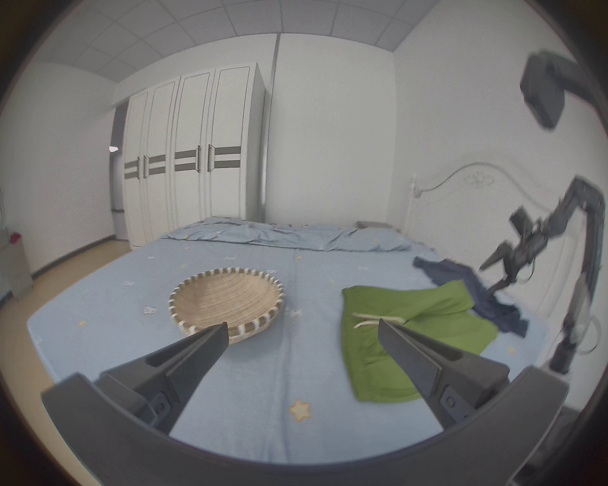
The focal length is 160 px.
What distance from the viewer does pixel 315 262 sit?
745 millimetres

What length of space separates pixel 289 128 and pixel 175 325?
79.01 inches

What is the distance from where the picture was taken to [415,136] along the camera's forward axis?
1.269 metres

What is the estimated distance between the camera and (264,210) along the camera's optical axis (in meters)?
1.882

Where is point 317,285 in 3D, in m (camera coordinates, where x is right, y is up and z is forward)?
(0.047, -0.146, 0.561)

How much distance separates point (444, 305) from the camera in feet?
1.281

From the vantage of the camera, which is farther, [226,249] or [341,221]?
[341,221]

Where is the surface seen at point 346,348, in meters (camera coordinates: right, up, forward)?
(0.089, -0.215, 0.295)

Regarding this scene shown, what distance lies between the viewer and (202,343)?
6.1cm

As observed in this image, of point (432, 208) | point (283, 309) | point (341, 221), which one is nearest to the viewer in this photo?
point (283, 309)

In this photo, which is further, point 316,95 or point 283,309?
point 316,95

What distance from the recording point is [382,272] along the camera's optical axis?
2.251 ft

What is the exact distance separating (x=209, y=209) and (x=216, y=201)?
4.09 inches

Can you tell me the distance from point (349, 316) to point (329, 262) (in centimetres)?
38.3

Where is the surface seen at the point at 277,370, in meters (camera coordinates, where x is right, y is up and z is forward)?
(-0.049, -0.237, 0.257)

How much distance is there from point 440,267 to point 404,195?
112.9 centimetres

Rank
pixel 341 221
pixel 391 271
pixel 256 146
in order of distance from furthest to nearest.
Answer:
pixel 341 221
pixel 256 146
pixel 391 271

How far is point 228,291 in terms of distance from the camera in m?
0.458

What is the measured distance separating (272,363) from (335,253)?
67.0cm

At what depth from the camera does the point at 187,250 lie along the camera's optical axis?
74.9 cm

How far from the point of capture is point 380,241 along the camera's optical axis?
3.240ft

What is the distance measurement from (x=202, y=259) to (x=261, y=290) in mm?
399
